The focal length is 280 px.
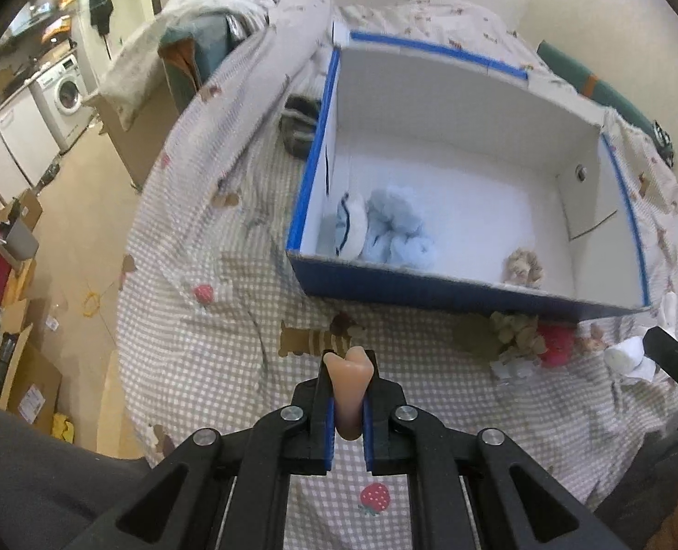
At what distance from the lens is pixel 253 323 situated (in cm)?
24.1

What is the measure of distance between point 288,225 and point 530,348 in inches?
11.09

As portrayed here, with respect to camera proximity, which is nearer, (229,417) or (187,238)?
(229,417)

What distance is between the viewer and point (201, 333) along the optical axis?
0.234 metres

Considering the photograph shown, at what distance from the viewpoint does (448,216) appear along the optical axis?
293 mm

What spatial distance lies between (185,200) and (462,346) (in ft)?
1.138

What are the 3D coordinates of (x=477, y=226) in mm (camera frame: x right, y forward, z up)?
(155, 290, 56)

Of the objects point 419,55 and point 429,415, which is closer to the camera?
point 429,415

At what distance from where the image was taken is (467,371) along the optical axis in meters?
0.226

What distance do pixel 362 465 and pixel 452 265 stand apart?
0.208 meters

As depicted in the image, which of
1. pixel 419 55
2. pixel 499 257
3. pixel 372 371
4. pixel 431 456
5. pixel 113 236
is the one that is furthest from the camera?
pixel 113 236

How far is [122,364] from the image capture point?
215mm

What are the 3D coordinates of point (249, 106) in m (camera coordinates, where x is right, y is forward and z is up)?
(-0.142, 0.375, 0.265)

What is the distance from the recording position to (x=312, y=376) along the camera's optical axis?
0.217 m

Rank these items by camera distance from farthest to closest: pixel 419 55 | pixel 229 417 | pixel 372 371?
pixel 419 55 → pixel 229 417 → pixel 372 371

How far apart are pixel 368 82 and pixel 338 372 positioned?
0.290 meters

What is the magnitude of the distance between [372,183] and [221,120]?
24.5 cm

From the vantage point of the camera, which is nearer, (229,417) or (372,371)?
(372,371)

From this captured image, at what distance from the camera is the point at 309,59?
53.5 centimetres

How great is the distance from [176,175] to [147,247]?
0.100 metres

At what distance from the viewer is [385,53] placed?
21.4cm

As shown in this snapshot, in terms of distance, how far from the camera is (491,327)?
0.247 m

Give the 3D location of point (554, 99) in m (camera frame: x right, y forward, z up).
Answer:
(0.348, 0.296, 0.293)
